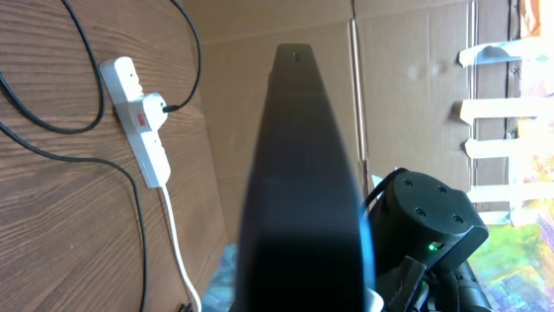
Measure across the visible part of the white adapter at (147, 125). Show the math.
Real span ≈ 20.0 cm
Endpoints: (120, 58), (169, 176)
Apparent span = √((169 - 120)² + (176 - 58)²) = 128 px
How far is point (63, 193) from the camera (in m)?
0.346
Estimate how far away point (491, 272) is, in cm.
100.5
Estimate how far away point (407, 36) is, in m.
0.834
